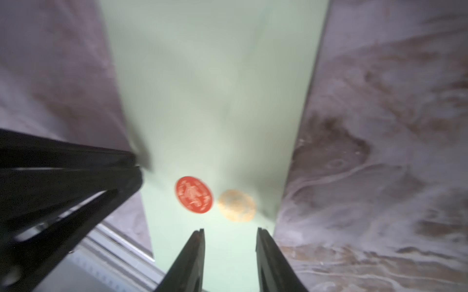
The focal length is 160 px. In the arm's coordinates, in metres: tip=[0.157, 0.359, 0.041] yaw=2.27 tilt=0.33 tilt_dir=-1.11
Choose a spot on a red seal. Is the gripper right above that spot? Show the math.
Red seal: at (192, 191)
Going straight down, the gripper lands at: (241, 210)
Error right in the image ≈ -0.038 m
Error up in the image ≈ 0.008 m
Image right, in the arm's axes = (cos(yaw), sin(yaw)) = (cos(2.27), sin(2.27)) = (-0.644, 0.765)
Image up, in the arm's axes = (-sin(yaw), cos(yaw)) = (-0.765, -0.644)
Move = error right × image right + error up × image up = -0.038 × (-0.644, 0.765) + 0.008 × (-0.765, -0.644) = (0.018, -0.034) m
New position = tip + move = (0.157, 0.359) + (0.018, -0.034) = (0.175, 0.325) m
Length of the move = √(0.018² + (-0.034)²) = 0.038 m
Lined up (within 0.02 m)? 0.038 ≥ 0.02, so no
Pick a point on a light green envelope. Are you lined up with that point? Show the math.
Light green envelope: at (213, 62)
Going straight down, the gripper lands at: (241, 210)
Error right in the image ≈ -0.017 m
Error up in the image ≈ 0.087 m
Image right, in the arm's axes = (cos(yaw), sin(yaw)) = (cos(2.27), sin(2.27)) = (-0.644, 0.765)
Image up, in the arm's axes = (-sin(yaw), cos(yaw)) = (-0.765, -0.644)
Move = error right × image right + error up × image up = -0.017 × (-0.644, 0.765) + 0.087 × (-0.765, -0.644) = (-0.056, -0.069) m
New position = tip + move = (0.157, 0.359) + (-0.056, -0.069) = (0.101, 0.290) m
Length of the move = √((-0.056)² + (-0.069)²) = 0.089 m
Lined up (within 0.02 m)? 0.089 ≥ 0.02, so no
